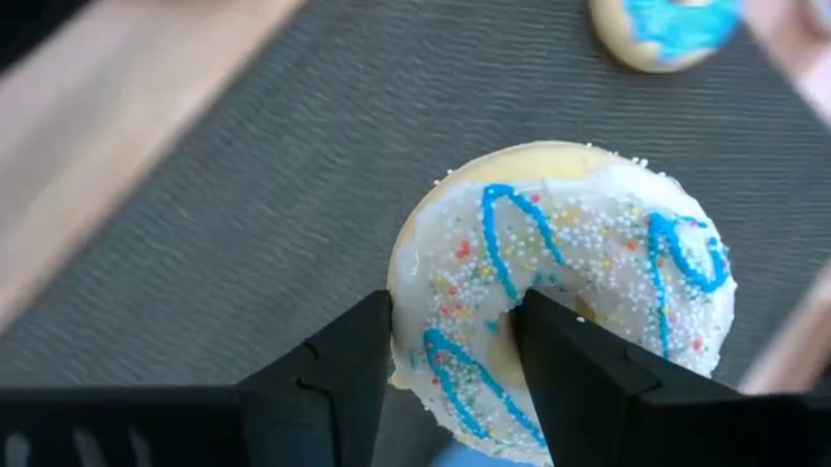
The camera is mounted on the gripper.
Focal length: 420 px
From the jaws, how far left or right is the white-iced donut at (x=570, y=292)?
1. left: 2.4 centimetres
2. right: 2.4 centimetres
2
